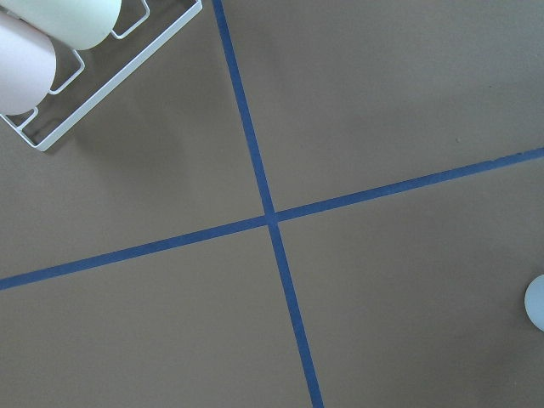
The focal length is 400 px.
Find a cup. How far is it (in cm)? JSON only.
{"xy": [27, 51], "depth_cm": 29.5}
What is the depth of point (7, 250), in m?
0.378
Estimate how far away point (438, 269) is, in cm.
38.8
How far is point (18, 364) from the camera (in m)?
0.365
